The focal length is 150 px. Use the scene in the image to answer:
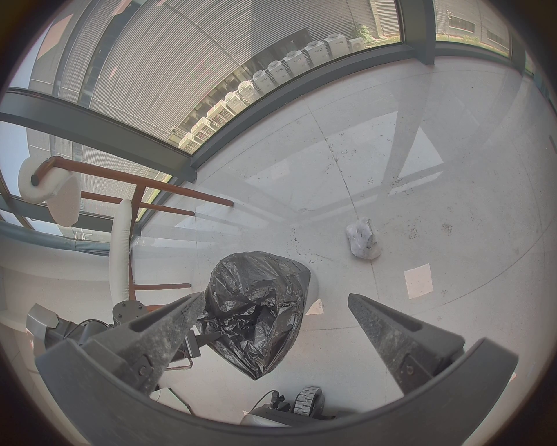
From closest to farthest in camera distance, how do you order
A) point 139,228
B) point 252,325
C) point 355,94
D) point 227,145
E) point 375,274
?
point 252,325, point 375,274, point 355,94, point 227,145, point 139,228

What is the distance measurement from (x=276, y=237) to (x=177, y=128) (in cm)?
81.8

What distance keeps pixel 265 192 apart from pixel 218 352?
536 mm

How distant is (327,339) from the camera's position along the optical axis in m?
0.395

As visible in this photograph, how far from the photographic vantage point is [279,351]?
0.201 m

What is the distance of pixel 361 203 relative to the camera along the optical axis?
41.6 centimetres

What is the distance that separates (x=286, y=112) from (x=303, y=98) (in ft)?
0.351

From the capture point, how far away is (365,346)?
1.097ft

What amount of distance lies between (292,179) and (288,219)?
0.149m

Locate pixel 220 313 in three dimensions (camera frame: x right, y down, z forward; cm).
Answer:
(-13.2, 20.2, 29.9)

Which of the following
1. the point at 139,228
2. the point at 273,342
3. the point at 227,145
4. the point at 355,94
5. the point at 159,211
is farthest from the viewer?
the point at 139,228

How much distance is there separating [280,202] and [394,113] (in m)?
0.545

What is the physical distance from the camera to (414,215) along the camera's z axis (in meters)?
0.333

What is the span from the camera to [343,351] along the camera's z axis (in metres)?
0.362

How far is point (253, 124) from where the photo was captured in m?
0.699

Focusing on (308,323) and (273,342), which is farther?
(308,323)

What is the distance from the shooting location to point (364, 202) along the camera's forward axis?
41.2 cm

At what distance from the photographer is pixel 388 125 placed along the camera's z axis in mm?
387

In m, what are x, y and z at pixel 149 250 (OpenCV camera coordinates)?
(-1.328, 0.265, 1.238)

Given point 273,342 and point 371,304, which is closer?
point 371,304

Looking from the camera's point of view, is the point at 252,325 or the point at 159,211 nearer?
the point at 252,325

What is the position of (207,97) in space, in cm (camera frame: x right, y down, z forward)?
(-34.4, -61.4, 55.1)

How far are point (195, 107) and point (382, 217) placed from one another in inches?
37.02
